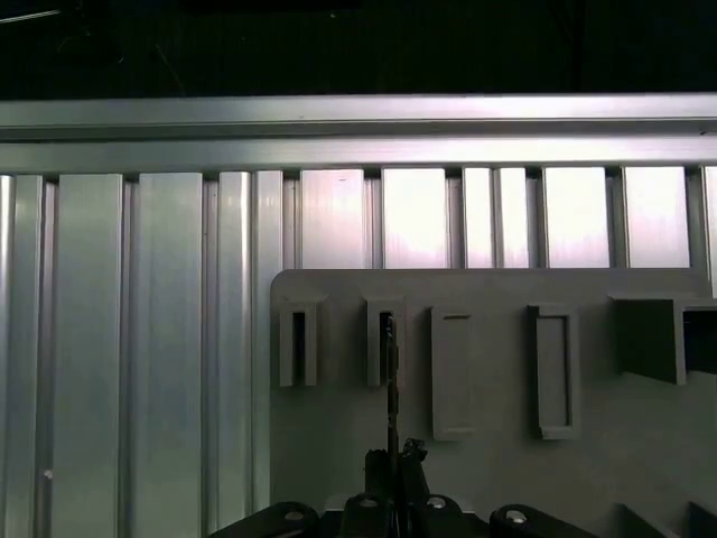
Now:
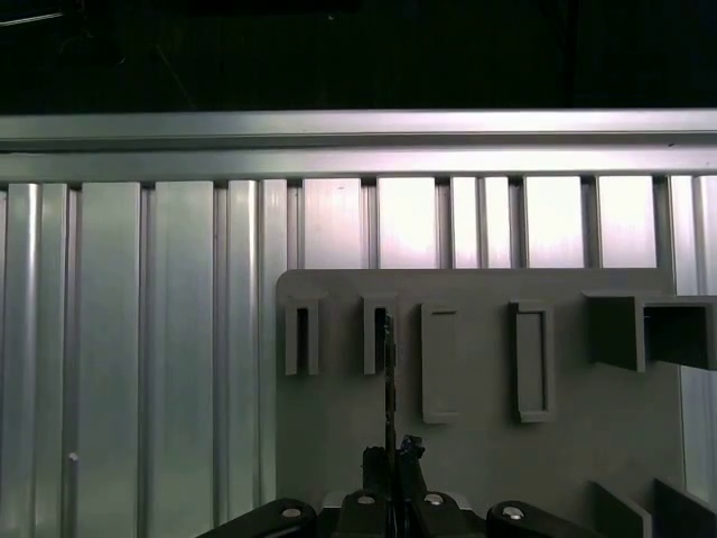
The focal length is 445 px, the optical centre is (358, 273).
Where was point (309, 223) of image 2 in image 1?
[308, 219]
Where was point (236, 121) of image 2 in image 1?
[230, 107]
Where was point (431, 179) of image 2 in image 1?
[441, 171]
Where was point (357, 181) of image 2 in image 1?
[360, 172]
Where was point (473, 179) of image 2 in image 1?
[487, 171]
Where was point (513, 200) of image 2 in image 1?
[531, 193]
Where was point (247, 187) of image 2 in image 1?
[239, 179]
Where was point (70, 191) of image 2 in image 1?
[46, 183]
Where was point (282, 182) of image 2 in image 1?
[278, 173]
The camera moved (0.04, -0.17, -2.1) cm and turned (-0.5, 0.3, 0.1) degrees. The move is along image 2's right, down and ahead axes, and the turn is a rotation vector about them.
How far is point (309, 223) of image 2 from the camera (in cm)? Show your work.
Match in image 1: (308, 219)
Lens distortion: small
With the camera's turn undone = (308, 219) rotated by (0.5, -0.3, -0.1) degrees = (305, 215)
Parallax in y = 215 - 223 = -8 px, too small to triangulate
Depth ≈ 23.5 cm
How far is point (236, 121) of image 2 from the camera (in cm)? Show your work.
Match in image 1: (230, 107)
Lens distortion: small
With the camera's turn undone = (230, 107) rotated by (0.5, -0.3, -0.1) degrees = (227, 103)
Parallax in y = 103 - 121 = -18 px
Pixels from centre = 103 - 273 = -170 px
Depth = (focal length · move down - pixels from centre · move ahead) / parallax = (445 · (-0.17) - (-170) · (-2.1)) / (-18) = (-75.65 - 357) / (-18) = -432.65 / (-18) = 24.0 cm
